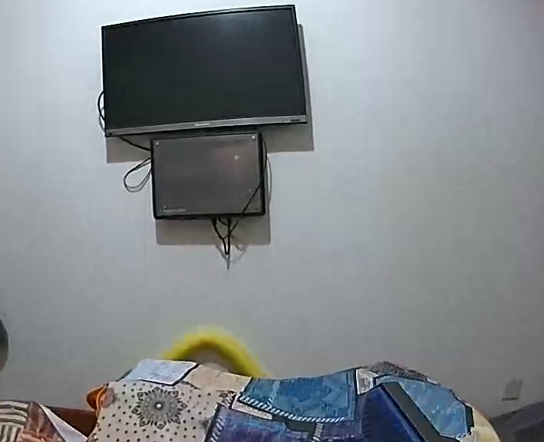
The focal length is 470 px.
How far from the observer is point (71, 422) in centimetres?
111.9

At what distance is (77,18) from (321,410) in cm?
169.1

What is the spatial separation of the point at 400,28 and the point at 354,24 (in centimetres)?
17.8

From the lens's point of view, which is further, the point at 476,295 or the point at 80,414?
the point at 476,295

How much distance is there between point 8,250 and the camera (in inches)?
68.02

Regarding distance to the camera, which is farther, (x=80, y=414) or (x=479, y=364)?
(x=479, y=364)

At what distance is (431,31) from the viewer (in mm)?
1676

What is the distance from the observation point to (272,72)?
162.3 cm

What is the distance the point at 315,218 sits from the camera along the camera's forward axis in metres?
1.700

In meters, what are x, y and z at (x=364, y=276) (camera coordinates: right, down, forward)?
(0.342, 0.195, 1.701)

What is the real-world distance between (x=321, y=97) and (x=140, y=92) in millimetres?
658

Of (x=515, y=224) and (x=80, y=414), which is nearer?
(x=80, y=414)

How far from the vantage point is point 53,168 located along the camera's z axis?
1.719 meters

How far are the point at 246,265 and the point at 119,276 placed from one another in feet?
1.599

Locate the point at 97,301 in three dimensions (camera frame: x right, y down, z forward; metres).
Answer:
(-0.668, 0.310, 1.727)

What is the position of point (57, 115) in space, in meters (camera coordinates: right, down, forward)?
(-0.829, -0.434, 1.715)

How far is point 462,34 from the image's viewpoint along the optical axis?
1673 mm

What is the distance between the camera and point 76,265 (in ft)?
5.663

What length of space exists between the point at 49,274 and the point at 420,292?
1.438 metres

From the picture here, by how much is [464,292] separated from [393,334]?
1.053 feet

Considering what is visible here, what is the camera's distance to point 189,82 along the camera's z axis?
1.627 metres
